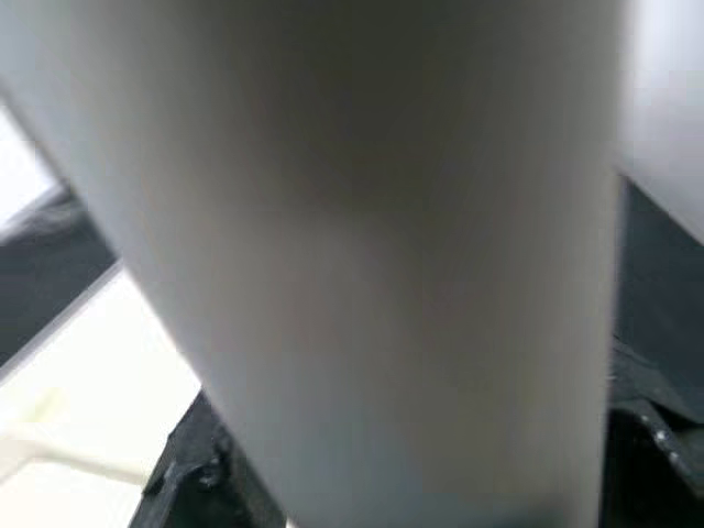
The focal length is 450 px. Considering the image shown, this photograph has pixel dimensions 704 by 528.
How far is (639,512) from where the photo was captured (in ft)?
0.200

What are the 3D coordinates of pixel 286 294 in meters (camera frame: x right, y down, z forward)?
(-0.007, 0.004, 0.049)

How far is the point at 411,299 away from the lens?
0.050 metres

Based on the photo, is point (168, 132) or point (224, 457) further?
point (224, 457)

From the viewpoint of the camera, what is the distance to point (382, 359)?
0.054 metres

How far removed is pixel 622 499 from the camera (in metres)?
0.064

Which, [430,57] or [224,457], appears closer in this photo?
[430,57]

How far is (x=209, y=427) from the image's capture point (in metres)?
0.067

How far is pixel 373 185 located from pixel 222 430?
4.5cm

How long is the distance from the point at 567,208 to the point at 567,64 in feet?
0.049

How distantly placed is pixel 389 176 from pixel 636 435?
0.052 m

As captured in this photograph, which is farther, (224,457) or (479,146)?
(224,457)

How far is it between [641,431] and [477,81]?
53mm

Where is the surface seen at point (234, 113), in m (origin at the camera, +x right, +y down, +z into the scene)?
(-0.011, -0.013, 0.041)

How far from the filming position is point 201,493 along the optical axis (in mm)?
61

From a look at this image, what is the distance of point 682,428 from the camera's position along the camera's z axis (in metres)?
0.059

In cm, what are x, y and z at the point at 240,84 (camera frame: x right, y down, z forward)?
(-1.0, -1.6, 4.0)

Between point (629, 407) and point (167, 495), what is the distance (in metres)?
0.064

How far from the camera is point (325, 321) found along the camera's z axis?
2.01 inches

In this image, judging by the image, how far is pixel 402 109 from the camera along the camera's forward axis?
0.041 meters
